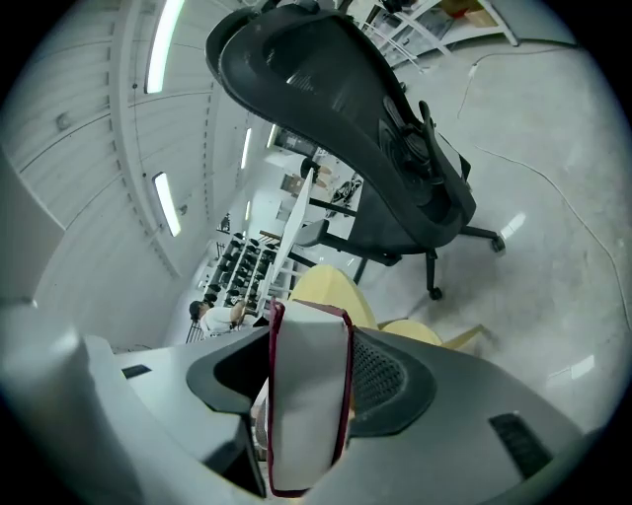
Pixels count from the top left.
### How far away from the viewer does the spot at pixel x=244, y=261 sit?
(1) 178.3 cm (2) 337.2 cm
2

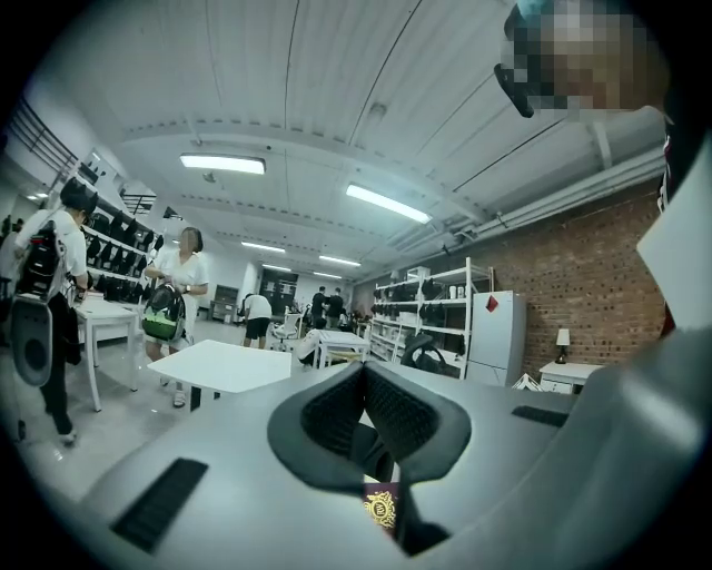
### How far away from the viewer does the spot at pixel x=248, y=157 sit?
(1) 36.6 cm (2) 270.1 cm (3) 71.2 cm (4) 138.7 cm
4

